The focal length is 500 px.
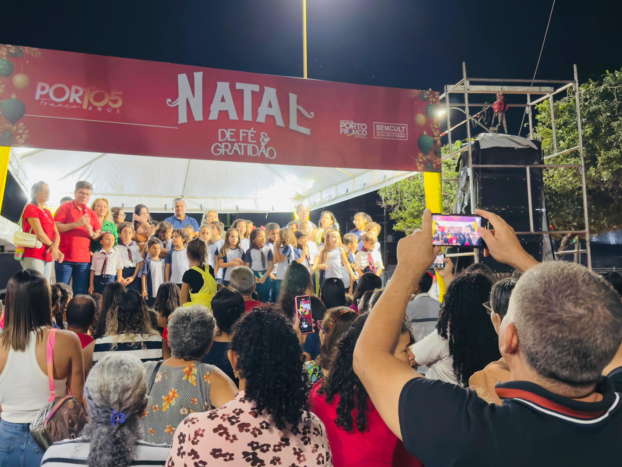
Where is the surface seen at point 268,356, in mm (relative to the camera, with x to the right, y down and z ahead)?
(-161, 457, 1841)

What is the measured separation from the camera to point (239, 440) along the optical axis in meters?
1.70

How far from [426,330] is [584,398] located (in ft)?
8.94

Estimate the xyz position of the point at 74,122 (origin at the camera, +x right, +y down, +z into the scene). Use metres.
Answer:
(-3.13, -1.47, 6.46)

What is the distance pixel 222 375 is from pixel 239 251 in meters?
6.67

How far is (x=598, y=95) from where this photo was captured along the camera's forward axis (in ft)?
48.8

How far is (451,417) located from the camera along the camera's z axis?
1.02 m

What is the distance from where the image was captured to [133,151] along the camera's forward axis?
6.76 metres

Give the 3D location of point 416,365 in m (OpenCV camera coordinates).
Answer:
(0.60, 0.76, 2.89)

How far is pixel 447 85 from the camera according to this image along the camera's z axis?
326 inches

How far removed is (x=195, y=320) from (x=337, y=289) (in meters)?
2.61

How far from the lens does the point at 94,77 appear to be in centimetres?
661

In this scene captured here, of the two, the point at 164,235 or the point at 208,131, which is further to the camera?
the point at 164,235

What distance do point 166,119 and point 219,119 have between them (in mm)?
756

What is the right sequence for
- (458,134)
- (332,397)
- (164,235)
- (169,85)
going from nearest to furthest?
(332,397), (169,85), (164,235), (458,134)

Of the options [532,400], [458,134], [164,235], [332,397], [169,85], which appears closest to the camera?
[532,400]

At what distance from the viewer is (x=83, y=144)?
6.48 meters

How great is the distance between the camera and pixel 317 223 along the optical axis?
14.4 meters

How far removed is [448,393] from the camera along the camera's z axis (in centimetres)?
105

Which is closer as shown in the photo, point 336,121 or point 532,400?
point 532,400

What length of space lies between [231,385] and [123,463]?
74 cm

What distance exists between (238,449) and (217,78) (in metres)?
6.38
